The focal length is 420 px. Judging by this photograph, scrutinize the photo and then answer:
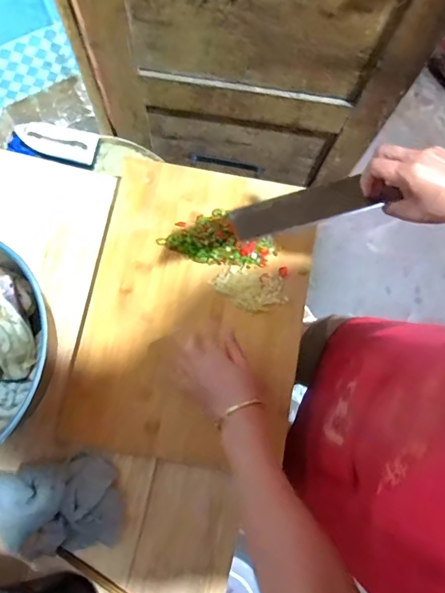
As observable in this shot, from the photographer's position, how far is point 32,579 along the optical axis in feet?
1.783

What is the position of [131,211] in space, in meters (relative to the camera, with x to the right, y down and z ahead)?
(-0.145, -0.134, 0.662)

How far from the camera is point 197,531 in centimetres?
57.7

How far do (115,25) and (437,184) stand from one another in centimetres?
67.3

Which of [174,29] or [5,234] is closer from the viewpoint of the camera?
[5,234]

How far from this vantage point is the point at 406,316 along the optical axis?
149.0cm

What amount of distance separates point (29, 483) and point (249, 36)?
2.671 ft

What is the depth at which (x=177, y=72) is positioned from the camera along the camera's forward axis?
871mm

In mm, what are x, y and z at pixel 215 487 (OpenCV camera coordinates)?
(-11, 275, 586)

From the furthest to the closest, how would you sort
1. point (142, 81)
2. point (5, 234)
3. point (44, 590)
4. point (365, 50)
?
point (142, 81)
point (365, 50)
point (5, 234)
point (44, 590)

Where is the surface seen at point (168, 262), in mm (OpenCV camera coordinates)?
(-86, -53, 648)

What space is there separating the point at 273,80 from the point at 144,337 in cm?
58.9

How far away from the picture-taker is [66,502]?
0.546 metres

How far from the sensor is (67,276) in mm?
668

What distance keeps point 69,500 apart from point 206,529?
0.194 m

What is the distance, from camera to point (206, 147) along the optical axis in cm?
112.5

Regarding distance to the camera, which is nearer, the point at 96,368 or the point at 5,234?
the point at 96,368

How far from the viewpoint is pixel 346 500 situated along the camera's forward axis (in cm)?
46.8

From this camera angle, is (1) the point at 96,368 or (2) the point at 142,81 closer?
(1) the point at 96,368

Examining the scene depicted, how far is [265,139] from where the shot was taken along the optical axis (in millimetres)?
1068

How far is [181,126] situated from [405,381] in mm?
839

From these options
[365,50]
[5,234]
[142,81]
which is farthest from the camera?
[142,81]

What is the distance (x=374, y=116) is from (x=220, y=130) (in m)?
0.361
